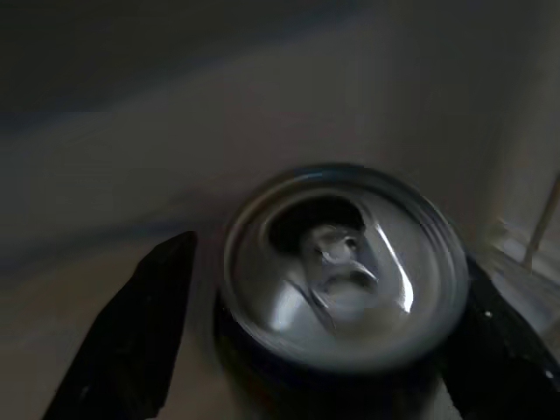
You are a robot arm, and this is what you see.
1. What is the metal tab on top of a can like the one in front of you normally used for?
It is normally used to open the can.
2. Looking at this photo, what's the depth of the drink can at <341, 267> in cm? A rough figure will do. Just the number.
7
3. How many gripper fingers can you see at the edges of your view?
I can see two gripper fingers.
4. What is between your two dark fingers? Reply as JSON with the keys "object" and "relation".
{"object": "drink can", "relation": "between the two dark gripper fingers"}
